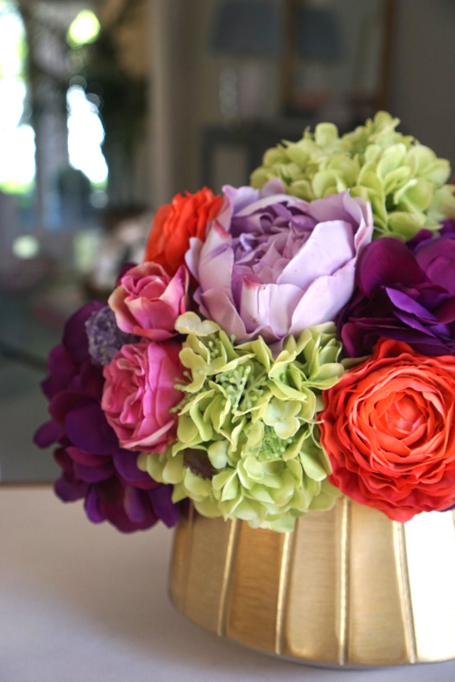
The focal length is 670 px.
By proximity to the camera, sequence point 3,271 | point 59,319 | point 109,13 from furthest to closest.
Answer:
point 109,13, point 3,271, point 59,319

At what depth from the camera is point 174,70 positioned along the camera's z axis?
161 inches

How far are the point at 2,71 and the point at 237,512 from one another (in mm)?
4802

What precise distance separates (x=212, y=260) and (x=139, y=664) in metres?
0.29

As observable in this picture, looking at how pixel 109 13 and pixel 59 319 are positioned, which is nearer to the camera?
pixel 59 319

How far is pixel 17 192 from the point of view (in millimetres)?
4832

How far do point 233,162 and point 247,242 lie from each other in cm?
341

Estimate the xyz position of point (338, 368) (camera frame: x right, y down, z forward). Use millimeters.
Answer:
(63, 16, 383)

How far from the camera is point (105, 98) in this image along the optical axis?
166 inches

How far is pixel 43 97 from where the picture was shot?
4504 mm

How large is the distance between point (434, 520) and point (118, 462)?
0.20 m

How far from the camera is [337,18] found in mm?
3066

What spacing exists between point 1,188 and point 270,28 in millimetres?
2357

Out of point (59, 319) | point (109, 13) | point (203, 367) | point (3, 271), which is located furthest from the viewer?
point (109, 13)

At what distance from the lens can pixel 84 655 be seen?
1.59 ft

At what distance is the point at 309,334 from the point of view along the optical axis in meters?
0.38

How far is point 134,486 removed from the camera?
45cm

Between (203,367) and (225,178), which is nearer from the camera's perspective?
(203,367)

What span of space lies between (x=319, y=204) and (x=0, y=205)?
481 centimetres

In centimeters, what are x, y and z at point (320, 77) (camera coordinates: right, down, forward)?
(45, -127, 323)

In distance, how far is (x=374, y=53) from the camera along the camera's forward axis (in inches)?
116

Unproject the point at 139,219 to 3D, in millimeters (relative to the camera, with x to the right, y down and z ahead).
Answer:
(-383, -529, 2906)

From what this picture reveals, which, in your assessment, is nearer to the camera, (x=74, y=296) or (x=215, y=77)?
(x=74, y=296)
